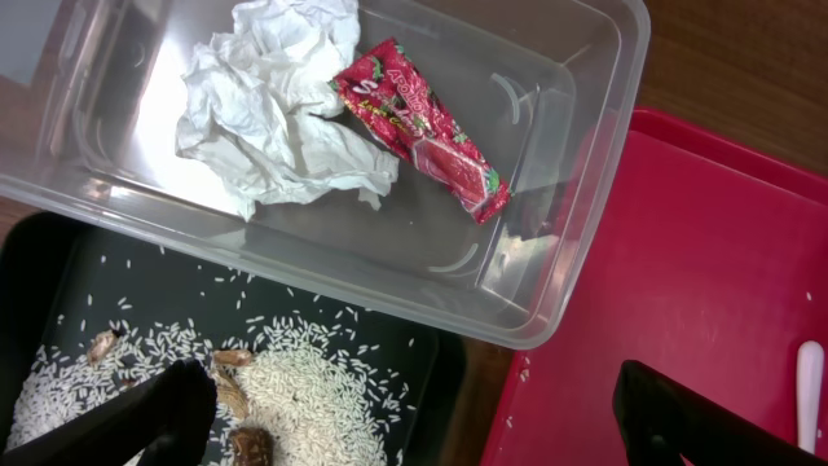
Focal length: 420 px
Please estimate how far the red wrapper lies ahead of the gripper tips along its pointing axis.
0.209 meters.

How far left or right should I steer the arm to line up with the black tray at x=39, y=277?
0.227 meters to the left.

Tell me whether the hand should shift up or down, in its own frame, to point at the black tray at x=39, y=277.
Down.

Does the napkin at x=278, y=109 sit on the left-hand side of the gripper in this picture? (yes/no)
Yes.

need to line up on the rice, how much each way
0.061 meters to the left / 0.147 meters down.

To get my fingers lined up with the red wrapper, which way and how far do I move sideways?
0.009 meters to the right.

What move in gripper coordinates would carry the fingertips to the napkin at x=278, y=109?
0.077 meters to the left / 0.031 meters up / 0.175 meters forward.

